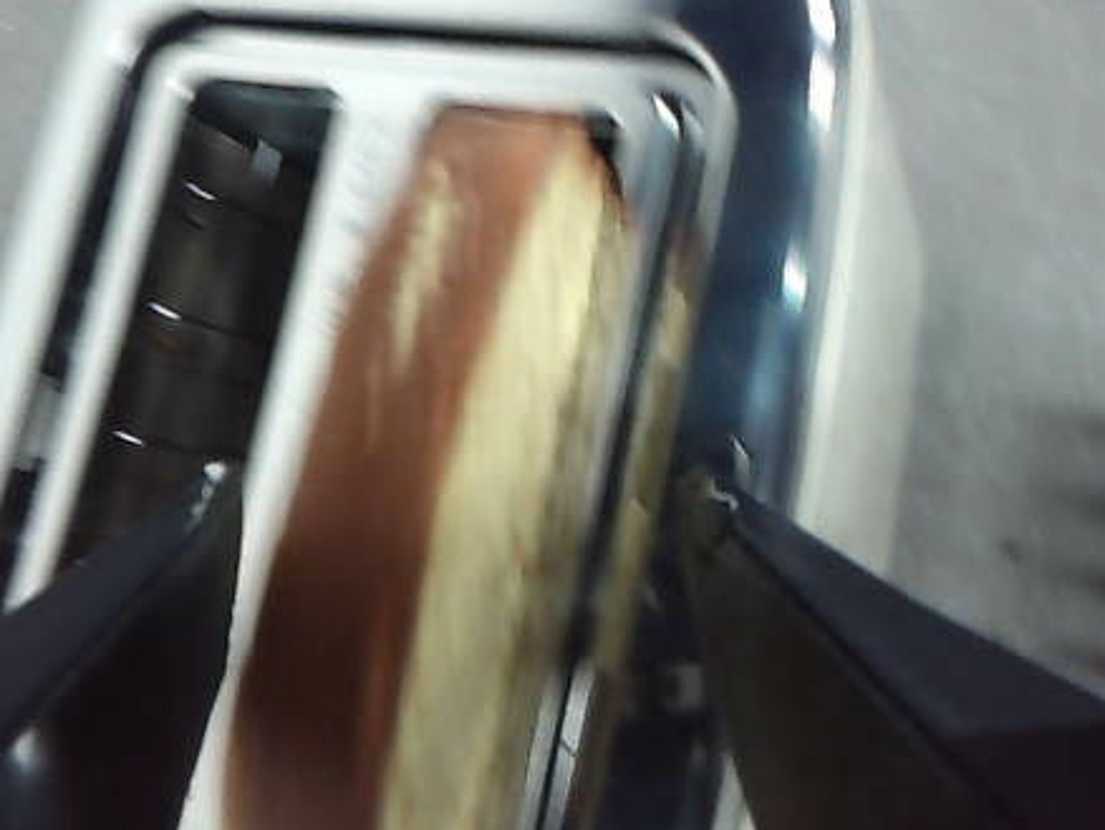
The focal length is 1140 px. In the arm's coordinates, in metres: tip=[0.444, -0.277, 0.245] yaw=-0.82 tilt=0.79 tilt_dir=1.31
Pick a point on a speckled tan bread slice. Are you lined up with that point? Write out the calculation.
Speckled tan bread slice: pixel (445, 503)
Spot straight below the gripper: (600, 528)
Error right in the picture ~ -0.020 m
Error up in the picture ~ 0.004 m
Picture right, in the arm's axes = (cos(yaw), sin(yaw)) = (cos(-0.82), sin(-0.82)) = (0.682, -0.731)
Picture up, in the arm's axes = (-sin(yaw), cos(yaw)) = (0.731, 0.682)
Move = error right * picture right + error up * picture up = -0.020 * (0.682, -0.731) + 0.004 * (0.731, 0.682) = (-0.011, 0.017) m
Goal = tip + move = (0.444, -0.277) + (-0.011, 0.017) = (0.433, -0.260) m
Length of the move = sqrt((-0.011)**2 + 0.017**2) = 0.02025 m
Lined up (within 0.02 m)? 0.02025 >= 0.02, so no
